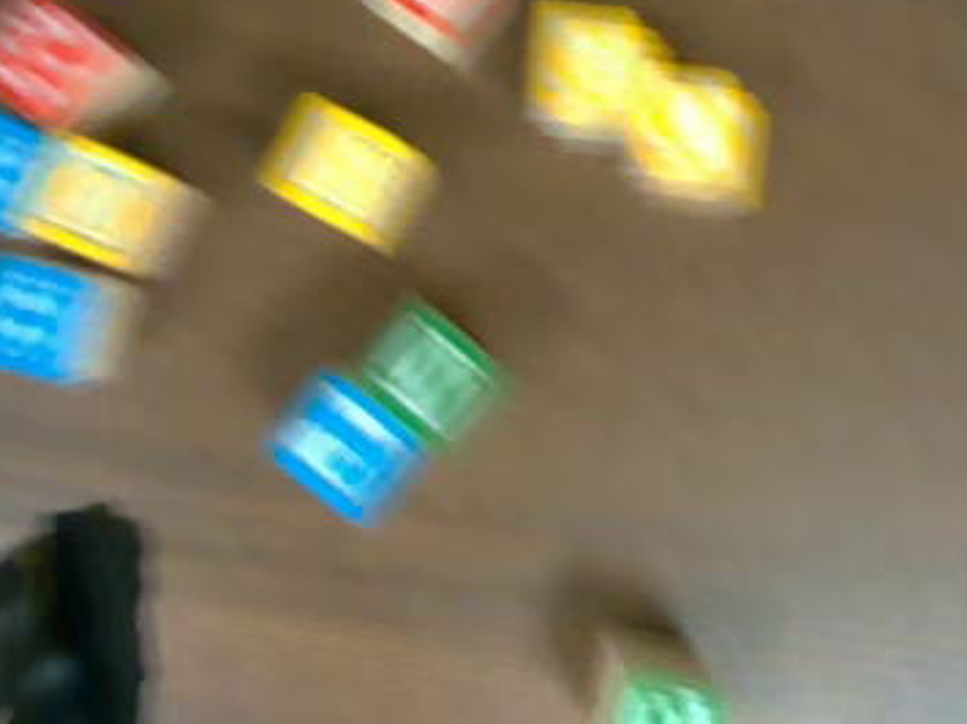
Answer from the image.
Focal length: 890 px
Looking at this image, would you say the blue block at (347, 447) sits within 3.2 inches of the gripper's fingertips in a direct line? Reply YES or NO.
NO
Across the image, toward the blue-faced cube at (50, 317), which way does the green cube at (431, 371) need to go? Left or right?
Left
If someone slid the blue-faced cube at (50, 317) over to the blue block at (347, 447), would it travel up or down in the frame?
Down
